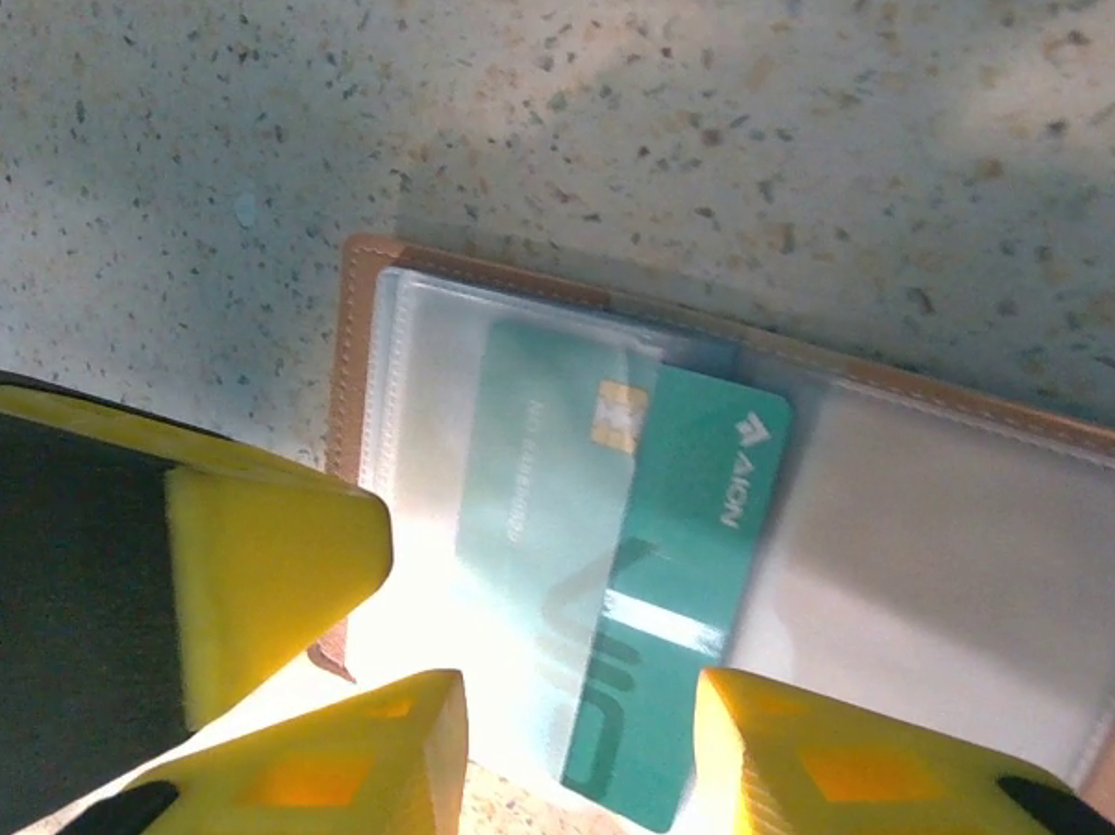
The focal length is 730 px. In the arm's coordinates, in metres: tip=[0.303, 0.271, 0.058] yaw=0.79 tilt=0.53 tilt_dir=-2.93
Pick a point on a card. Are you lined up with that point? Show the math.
Card: pixel (669, 578)
Where the gripper would land: (667, 609)
Error right in the picture ~ 0.001 m
Error up in the picture ~ 0.005 m
Picture right, in the arm's axes = (cos(yaw), sin(yaw)) = (cos(0.79), sin(0.79)) = (0.704, 0.710)
Picture up, in the arm's axes = (-sin(yaw), cos(yaw)) = (-0.710, 0.704)
Move = error right * picture right + error up * picture up = 0.001 * (0.704, 0.710) + 0.005 * (-0.710, 0.704) = (-0.003, 0.004) m
New position = tip + move = (0.303, 0.271) + (-0.003, 0.004) = (0.300, 0.275) m
Distance to move = sqrt((-0.003)**2 + 0.004**2) = 0.005 m
Lined up (within 0.02 m)? 0.005 < 0.02, so yes
